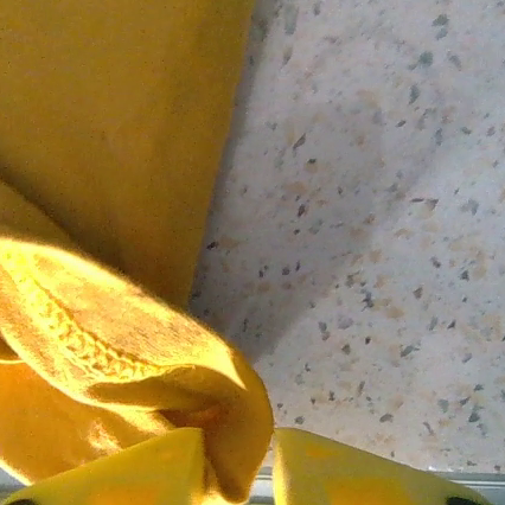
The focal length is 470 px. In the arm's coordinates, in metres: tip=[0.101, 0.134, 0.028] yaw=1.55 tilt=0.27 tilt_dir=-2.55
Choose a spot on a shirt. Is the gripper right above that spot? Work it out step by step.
Shirt: pixel (147, 346)
Where the gripper would land: (243, 435)
Error right in the picture ~ -0.019 m
Error up in the picture ~ 0.020 m
Picture right, in the arm's axes = (cos(yaw), sin(yaw)) = (cos(1.55), sin(1.55)) = (0.021, 1.000)
Picture up, in the arm's axes = (-sin(yaw), cos(yaw)) = (-1.000, 0.021)
Move = error right * picture right + error up * picture up = -0.019 * (0.021, 1.000) + 0.020 * (-1.000, 0.021) = (-0.020, -0.019) m
Target = tip + move = (0.101, 0.134) + (-0.020, -0.019) = (0.081, 0.115) m
Length of the move = sqrt((-0.020)**2 + (-0.019)**2) = 0.028 m
Lined up (within 0.02 m)? 0.028 >= 0.02, so no
